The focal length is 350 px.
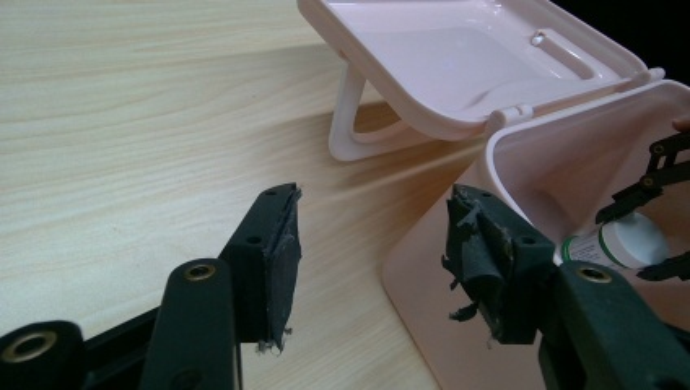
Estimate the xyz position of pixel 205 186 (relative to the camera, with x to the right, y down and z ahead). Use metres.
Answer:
(-0.093, -0.006, 0.235)

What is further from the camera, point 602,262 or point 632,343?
point 602,262

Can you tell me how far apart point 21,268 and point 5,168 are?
66 mm

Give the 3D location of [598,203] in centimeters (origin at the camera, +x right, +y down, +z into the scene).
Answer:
(21.4, 0.7, 29.7)

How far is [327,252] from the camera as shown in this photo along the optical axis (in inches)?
9.28

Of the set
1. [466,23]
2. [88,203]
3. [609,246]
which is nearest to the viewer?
[88,203]

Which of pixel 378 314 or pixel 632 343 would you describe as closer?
pixel 632 343

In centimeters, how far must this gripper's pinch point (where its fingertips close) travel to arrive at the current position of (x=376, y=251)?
13.8

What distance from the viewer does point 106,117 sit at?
240 millimetres

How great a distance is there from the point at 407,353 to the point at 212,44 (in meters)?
0.290

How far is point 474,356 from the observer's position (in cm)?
17.4

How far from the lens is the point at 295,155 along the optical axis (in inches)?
10.63

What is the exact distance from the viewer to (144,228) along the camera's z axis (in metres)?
0.209

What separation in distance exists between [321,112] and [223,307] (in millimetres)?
258

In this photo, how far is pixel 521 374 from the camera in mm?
151

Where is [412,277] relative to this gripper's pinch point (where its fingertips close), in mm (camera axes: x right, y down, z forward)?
(29, 39, 87)

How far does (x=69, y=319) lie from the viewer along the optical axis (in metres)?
0.176

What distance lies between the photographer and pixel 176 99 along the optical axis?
0.264 metres

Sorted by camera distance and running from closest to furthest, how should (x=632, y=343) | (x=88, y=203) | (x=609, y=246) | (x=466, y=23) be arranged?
(x=632, y=343), (x=88, y=203), (x=609, y=246), (x=466, y=23)

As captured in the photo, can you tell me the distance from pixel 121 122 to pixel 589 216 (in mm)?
379

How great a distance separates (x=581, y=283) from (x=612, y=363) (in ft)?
0.061

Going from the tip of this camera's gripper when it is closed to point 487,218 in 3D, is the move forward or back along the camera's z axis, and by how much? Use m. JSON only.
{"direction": "back", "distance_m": 0.027}

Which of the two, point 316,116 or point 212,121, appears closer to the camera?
point 212,121

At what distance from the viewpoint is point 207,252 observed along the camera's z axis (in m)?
0.213

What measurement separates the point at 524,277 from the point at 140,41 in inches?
12.81

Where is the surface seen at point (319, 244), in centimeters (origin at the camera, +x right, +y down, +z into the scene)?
(-1.7, 3.3, 23.7)

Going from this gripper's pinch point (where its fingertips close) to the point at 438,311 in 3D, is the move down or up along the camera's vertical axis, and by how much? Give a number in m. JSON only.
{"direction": "down", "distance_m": 0.055}
